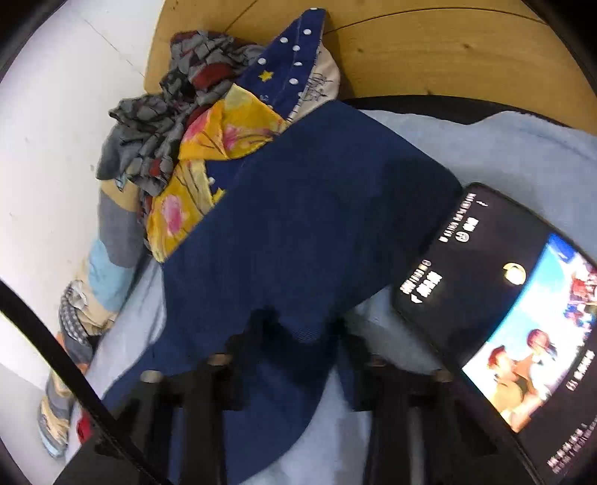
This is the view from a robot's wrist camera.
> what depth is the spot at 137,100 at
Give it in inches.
Maybe 10.1in.
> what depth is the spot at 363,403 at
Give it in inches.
Maybe 2.5in.
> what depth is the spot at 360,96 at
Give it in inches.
Maybe 8.1in.
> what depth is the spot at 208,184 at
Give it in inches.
Maybe 6.7in.
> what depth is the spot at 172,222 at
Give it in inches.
Maybe 7.5in.
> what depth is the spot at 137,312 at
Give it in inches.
Maybe 13.4in.
